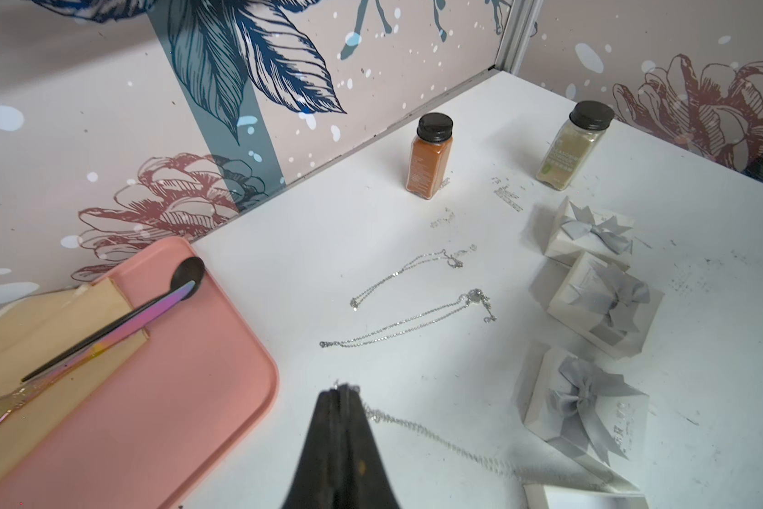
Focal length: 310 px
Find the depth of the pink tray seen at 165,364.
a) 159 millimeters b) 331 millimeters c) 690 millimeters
b
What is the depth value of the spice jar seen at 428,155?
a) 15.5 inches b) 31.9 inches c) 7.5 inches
a
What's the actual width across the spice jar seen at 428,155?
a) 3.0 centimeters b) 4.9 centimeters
b
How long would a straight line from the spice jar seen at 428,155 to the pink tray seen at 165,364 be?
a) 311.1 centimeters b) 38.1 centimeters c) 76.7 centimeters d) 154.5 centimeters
b
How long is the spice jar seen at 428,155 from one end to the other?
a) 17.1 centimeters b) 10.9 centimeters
b
